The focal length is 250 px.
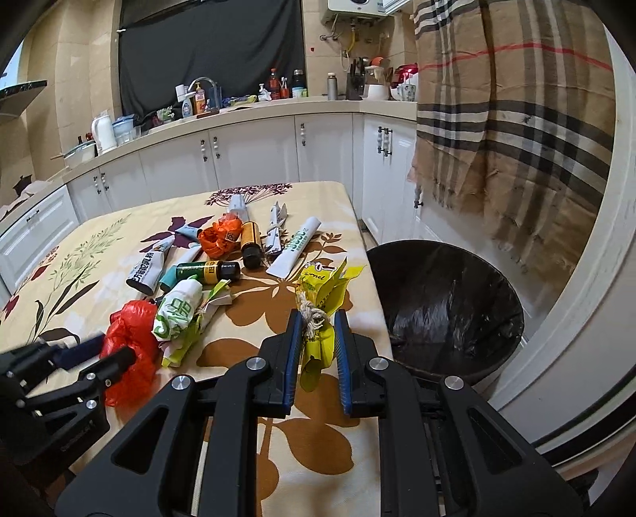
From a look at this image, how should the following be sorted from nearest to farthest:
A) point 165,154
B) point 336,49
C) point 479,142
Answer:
1. point 479,142
2. point 165,154
3. point 336,49

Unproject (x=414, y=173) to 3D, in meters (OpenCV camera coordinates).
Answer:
(0.280, -0.245, 0.653)

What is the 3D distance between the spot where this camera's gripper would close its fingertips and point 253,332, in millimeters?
85

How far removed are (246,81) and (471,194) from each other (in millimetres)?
1673

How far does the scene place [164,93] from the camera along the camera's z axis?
1250 millimetres

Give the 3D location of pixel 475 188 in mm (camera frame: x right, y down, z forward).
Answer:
(312, -136, 406)

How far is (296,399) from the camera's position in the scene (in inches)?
5.58

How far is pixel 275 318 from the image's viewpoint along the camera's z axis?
0.659 feet

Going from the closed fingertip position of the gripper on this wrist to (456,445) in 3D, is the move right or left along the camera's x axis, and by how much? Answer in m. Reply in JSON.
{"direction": "right", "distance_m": 0.034}

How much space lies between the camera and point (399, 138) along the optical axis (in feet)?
2.623

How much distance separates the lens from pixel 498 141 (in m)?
0.314

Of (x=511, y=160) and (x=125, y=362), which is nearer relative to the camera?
(x=125, y=362)

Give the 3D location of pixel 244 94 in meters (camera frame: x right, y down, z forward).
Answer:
(-0.530, -1.149, 1.406)

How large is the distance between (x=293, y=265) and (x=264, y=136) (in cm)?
106.5

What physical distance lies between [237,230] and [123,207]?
1417 millimetres

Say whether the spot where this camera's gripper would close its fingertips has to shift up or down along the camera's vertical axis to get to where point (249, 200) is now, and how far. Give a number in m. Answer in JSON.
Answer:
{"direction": "up", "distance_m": 0.137}

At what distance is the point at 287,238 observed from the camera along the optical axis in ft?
0.995

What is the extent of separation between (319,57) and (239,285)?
1.765 metres

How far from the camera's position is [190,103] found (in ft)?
4.397

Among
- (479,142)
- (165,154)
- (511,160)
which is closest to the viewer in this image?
(511,160)

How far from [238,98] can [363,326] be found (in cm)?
178.3

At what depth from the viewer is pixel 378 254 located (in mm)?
409

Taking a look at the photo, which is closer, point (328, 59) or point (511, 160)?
point (511, 160)

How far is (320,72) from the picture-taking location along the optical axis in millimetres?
1358

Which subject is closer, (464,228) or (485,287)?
(485,287)

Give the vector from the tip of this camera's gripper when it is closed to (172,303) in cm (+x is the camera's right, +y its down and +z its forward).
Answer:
(-11.5, 0.0, 3.3)

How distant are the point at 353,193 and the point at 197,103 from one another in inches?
51.07
